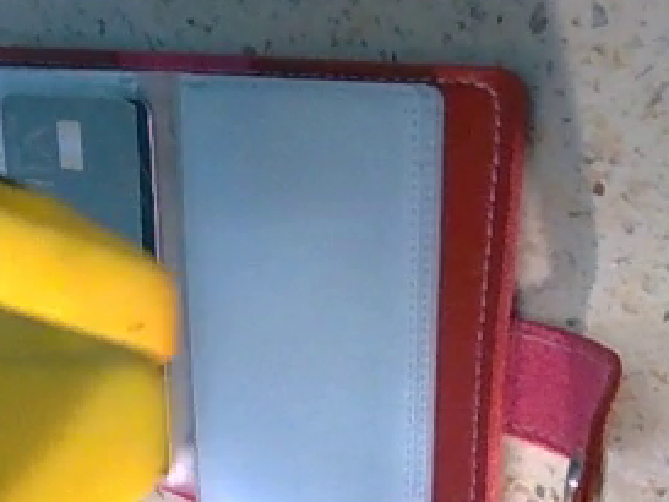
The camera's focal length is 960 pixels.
1. Based on this photo, what's the distance between point (64, 280) and point (550, 15)? Answer in meters. Digits only.
0.084
2. What depth does the camera see point (123, 419) at? Answer in meters. Digits only.
0.102
3. Which is further into the scene, the dark credit card near (77, 140) or point (64, 280)?
dark credit card near (77, 140)
4. distance camera point (199, 400)
Answer in meters. Digits only.
0.205
5. how far away is point (550, 15) from the camera in this shot
Answer in meters. Digits only.
0.151
6. What's the camera depth reading for point (25, 344)? Answer in meters. Digits only.
0.095
